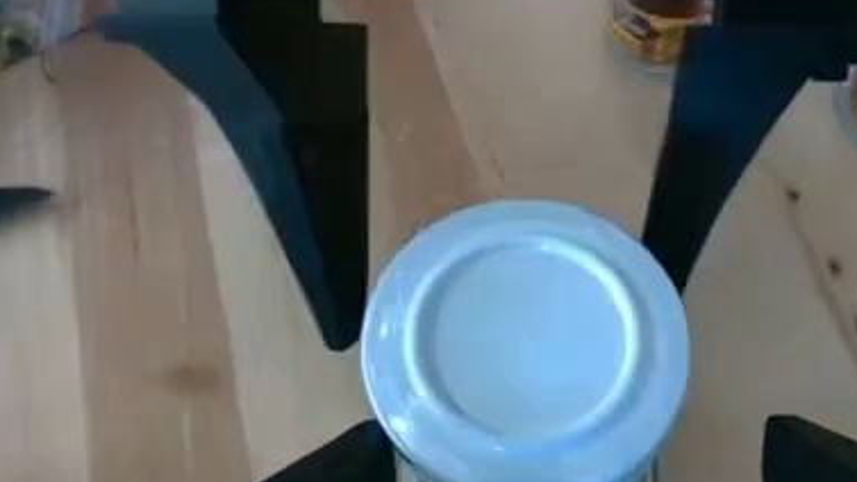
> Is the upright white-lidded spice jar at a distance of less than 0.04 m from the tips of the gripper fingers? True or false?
true
